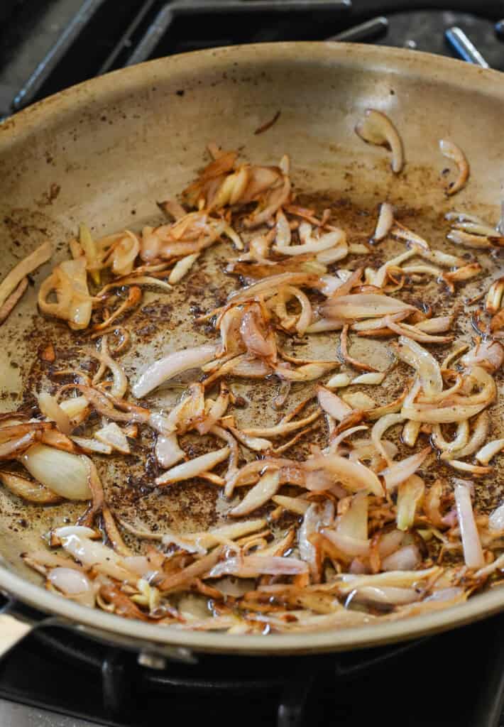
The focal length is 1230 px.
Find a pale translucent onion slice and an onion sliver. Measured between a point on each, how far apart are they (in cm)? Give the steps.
Pale translucent onion slice: at (387, 579), depth ≈ 54.7 cm
Onion sliver: at (258, 566), depth ≈ 55.7 cm
Offset across the image ≈ 5.8 cm
Depth offset = 55.7 - 54.7 = 1.0 cm
Straight-line distance = √(offset across the image² + depth offset²) = √(5.8² + 1.0²) = 5.9 cm
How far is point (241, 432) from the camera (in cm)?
61.9
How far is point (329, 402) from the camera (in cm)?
63.1
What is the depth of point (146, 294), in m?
0.703
